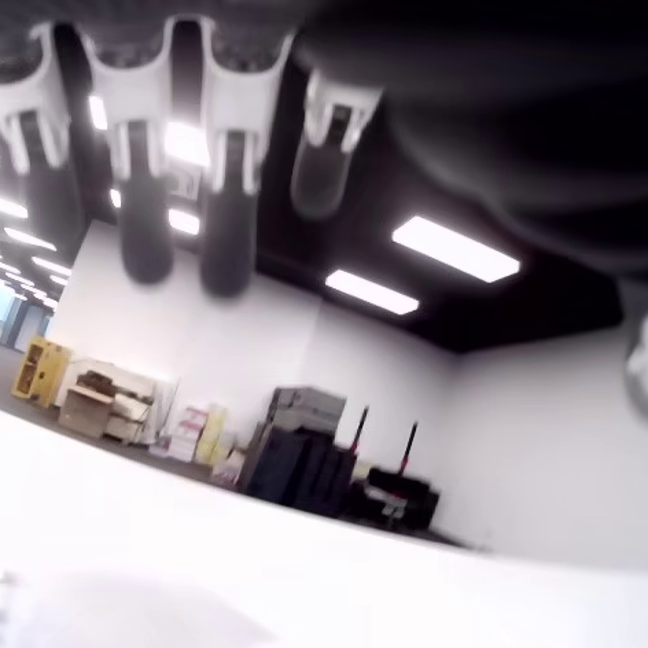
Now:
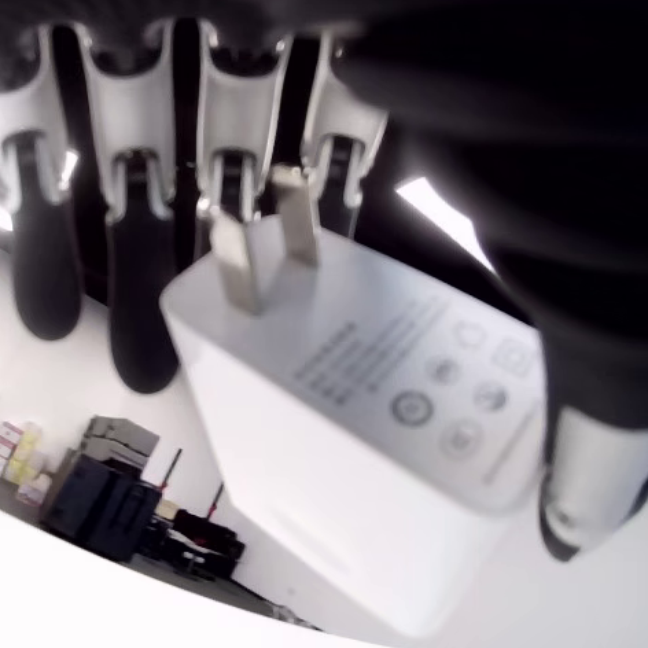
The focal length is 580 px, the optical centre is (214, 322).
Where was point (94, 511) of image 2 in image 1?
[292, 481]
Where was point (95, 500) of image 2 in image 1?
[290, 469]
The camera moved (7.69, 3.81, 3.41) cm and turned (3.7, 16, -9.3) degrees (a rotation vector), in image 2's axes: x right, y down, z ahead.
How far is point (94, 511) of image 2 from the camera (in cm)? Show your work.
Match in image 1: (292, 481)
Lens distortion: too large to triangulate
Estimated depth ≈ 397.2 cm
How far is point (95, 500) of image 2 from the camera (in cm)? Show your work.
Match in image 1: (290, 469)
Lens distortion: too large to triangulate
Estimated depth ≈ 400.8 cm
